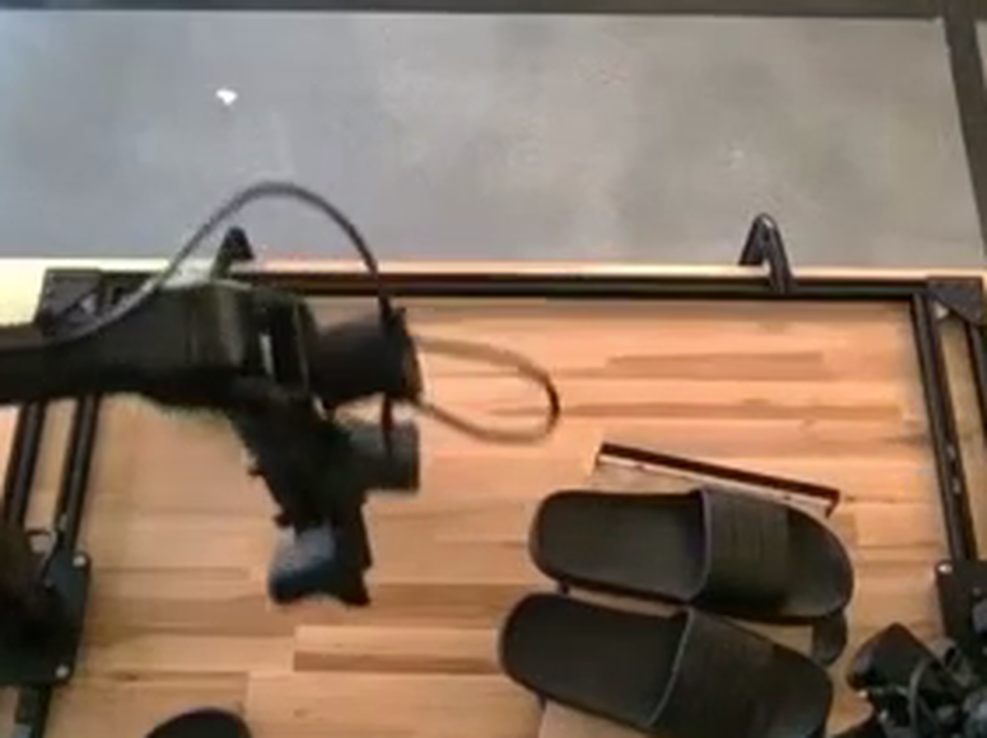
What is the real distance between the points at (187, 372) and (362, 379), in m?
0.114
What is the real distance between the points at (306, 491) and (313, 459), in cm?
2.4
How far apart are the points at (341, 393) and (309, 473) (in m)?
0.068
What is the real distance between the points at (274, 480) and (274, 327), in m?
0.113
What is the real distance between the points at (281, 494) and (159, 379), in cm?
13.9
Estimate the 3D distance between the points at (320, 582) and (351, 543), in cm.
3.2
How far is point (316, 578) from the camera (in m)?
0.730
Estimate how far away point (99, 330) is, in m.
0.669
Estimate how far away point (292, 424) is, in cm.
74.4
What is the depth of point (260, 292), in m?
0.713
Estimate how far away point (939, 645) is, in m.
0.815
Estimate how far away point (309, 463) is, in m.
0.761
